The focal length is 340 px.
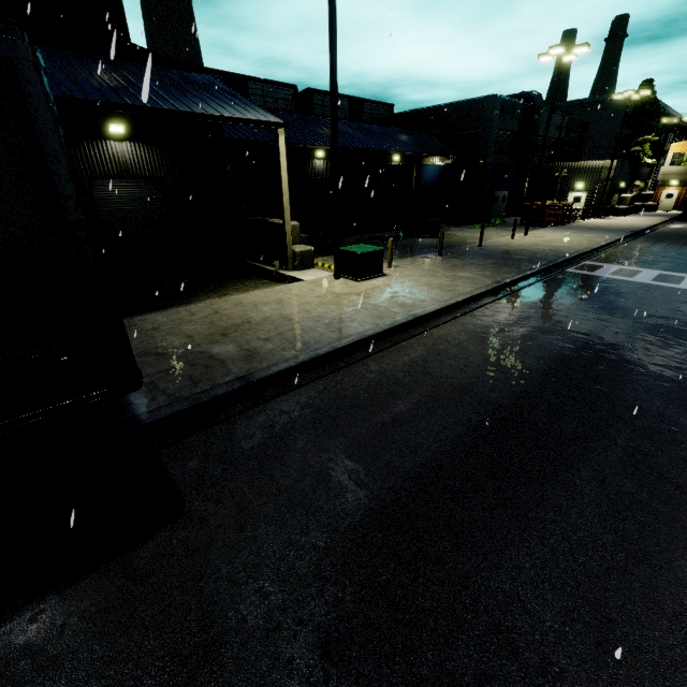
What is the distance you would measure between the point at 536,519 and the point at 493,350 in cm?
464

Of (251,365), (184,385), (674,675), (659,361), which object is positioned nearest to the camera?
(674,675)

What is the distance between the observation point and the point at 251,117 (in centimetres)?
1241

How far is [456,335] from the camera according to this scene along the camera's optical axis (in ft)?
29.2

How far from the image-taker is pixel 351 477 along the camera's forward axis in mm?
4645

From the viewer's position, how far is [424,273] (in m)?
13.9

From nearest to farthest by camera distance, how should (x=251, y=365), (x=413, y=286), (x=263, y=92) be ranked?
(x=251, y=365) < (x=413, y=286) < (x=263, y=92)

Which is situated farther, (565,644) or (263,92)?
(263,92)

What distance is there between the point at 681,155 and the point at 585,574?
59.6m

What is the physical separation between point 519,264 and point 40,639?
17106 millimetres

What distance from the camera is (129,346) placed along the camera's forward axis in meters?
3.29

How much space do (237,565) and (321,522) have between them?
0.98 metres

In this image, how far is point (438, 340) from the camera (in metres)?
8.60

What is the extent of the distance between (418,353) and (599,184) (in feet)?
117

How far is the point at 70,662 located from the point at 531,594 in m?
4.13

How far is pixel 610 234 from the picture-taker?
23.2 m

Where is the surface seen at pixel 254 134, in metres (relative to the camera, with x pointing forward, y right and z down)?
(19.17, -4.94, -11.65)

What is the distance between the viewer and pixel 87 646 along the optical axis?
296cm

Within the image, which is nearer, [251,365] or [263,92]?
[251,365]

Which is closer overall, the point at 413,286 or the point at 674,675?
the point at 674,675

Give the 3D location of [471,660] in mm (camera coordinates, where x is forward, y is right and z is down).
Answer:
(2852, 1065, 2633)

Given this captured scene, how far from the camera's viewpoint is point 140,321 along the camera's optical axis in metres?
9.30

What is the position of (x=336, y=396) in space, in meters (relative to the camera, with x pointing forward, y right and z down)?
(6.40, -0.13, 0.99)
